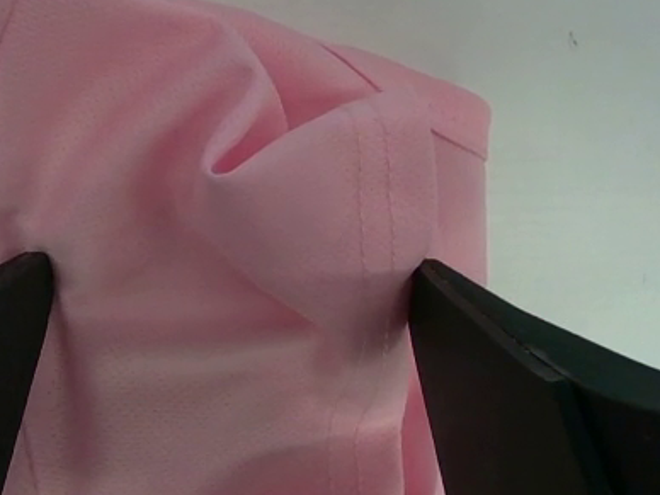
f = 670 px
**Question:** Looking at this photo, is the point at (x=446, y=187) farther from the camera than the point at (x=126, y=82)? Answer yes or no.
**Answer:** Yes

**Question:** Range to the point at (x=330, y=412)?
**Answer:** About 15.2 centimetres

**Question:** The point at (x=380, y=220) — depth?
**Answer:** About 14.5 centimetres

